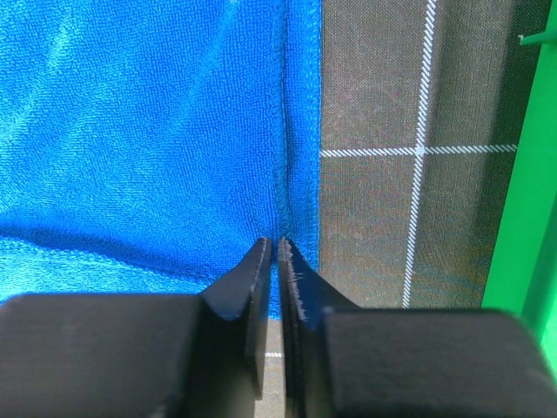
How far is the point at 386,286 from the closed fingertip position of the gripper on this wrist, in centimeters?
5.7

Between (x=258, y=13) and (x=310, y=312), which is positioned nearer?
(x=310, y=312)

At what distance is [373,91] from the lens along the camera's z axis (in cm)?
13.2

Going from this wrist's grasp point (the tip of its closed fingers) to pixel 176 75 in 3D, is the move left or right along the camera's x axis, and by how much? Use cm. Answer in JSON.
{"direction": "left", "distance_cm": 3.9}

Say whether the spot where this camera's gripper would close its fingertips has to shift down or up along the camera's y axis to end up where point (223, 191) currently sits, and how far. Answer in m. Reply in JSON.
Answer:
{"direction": "up", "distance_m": 0.026}

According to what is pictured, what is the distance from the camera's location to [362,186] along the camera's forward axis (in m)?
0.145

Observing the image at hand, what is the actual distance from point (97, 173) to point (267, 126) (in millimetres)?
81

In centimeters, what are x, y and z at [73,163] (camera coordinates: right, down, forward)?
(-9.4, -2.1, 15.3)

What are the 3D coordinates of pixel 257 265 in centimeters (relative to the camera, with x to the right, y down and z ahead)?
(-0.7, 1.8, 11.1)

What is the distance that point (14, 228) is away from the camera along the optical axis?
16.9 centimetres

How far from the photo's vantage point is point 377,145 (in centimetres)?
13.9

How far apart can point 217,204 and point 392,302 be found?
95mm

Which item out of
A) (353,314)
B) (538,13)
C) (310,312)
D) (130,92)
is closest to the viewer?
(353,314)

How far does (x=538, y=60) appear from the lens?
0.121 meters

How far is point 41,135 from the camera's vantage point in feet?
0.496

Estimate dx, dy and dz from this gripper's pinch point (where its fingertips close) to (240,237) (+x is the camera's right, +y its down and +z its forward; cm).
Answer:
(-1.5, -0.5, 0.5)

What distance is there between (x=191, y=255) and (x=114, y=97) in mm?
77

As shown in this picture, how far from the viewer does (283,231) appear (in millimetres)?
149

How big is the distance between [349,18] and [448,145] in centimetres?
6.2

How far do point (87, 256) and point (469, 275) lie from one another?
18.1 centimetres

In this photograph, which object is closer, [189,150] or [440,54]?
[440,54]

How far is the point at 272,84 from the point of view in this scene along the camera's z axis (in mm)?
132

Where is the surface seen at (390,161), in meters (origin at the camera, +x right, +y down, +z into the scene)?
(0.046, -0.019, 0.140)

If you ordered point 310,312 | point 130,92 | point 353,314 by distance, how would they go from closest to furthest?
1. point 353,314
2. point 310,312
3. point 130,92

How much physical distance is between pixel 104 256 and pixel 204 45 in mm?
110

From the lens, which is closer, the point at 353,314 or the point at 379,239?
the point at 353,314

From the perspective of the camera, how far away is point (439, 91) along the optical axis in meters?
0.129
